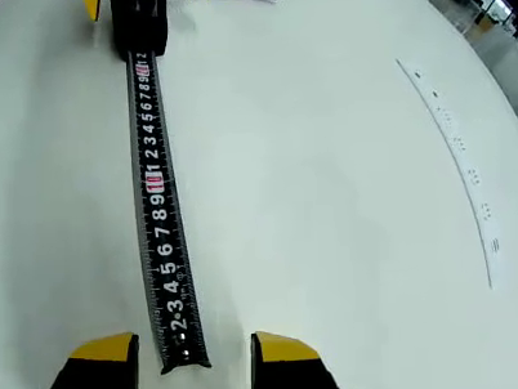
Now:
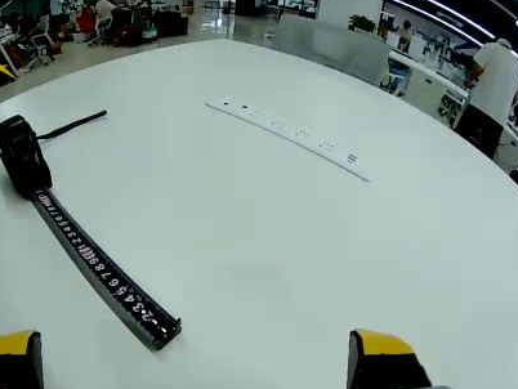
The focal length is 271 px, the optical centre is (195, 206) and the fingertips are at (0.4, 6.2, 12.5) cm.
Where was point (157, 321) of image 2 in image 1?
[185, 339]
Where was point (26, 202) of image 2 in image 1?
[119, 62]
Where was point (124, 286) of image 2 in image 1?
[174, 264]
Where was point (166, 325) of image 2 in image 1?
[193, 350]
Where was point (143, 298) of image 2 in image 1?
[188, 297]
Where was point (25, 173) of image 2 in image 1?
[131, 24]
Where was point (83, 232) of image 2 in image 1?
[166, 144]
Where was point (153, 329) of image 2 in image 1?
[174, 348]
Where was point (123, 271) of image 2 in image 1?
[184, 237]
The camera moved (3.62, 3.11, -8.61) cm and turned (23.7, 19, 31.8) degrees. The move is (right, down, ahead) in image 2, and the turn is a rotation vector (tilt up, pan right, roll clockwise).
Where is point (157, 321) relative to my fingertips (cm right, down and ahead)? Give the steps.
In image 1: (185, 339)
Lens distortion: large, but it has little effect on this depth
Corrected for the turn = (185, 339) rotated by (-23.7, -19, -31.8) degrees = (217, 533)
Parallax in y = 533 - 321 = 212 px
Pixels from centre = 533 - 206 = 327 px
Depth = (focal length × move down - pixels from centre × move ahead) / parallax = (271 × 3.11 - 327 × (-8.61)) / 212 = (842.81 - (-2815.47)) / 212 = 3658.28 / 212 = 17.3 cm
Right of the camera ≈ -2.6 cm
Down from the camera ≈ 7.9 cm
From the fingertips = (right, down, depth) - fingertips = (-2.6, 7.9, 17.3) - (0.4, 6.2, 12.5) = (-3.0, 1.7, 4.8) cm
Would closing now pinch that exact spot? no
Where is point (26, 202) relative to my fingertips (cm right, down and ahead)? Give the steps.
In image 1: (119, 62)
Lens distortion: too large to triangulate
Estimated depth ≈ 26.4 cm
Right of the camera ≈ -19.1 cm
Down from the camera ≈ -0.5 cm
From the fingertips = (right, down, depth) - fingertips = (-19.1, -0.5, 26.4) - (0.4, 6.2, 12.5) = (-19.5, -6.7, 13.9) cm
Would closing now pinch that exact spot? no
